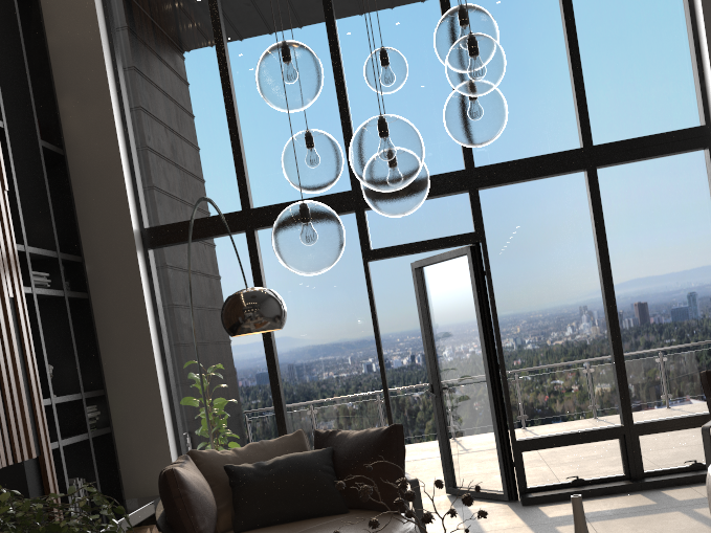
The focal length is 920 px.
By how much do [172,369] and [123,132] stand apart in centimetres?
187

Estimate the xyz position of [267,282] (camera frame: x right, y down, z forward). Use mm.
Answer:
(-685, 126, 7161)

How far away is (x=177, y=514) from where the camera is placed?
452 cm

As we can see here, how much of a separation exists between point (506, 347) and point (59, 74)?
3.97m

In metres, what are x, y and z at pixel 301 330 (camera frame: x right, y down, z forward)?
(-0.42, 0.50, 7.11)

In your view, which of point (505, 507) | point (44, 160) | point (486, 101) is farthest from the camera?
point (44, 160)

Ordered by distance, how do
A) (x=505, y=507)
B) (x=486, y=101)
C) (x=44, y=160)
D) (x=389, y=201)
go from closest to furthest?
(x=389, y=201)
(x=486, y=101)
(x=505, y=507)
(x=44, y=160)

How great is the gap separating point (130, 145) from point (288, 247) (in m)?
4.68

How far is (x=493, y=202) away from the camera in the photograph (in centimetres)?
703

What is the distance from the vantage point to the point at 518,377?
6915 millimetres

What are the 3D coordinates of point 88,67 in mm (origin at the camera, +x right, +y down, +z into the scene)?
(-2024, -1490, 7141)

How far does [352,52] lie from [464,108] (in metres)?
3.95

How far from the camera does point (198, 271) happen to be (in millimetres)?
7223

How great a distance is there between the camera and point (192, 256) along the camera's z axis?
7.24 metres

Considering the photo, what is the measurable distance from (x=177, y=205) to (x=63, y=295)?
4.03 ft

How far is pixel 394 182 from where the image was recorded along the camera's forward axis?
2925 mm

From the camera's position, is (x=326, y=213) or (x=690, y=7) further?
(x=690, y=7)

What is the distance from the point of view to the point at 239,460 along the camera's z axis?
5.39 metres

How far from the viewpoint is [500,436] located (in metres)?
6.87

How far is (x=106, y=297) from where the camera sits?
7006 millimetres

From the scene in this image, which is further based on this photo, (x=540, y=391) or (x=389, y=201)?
(x=540, y=391)

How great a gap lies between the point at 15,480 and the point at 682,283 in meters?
4.81

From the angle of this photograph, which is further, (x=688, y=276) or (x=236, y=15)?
(x=236, y=15)
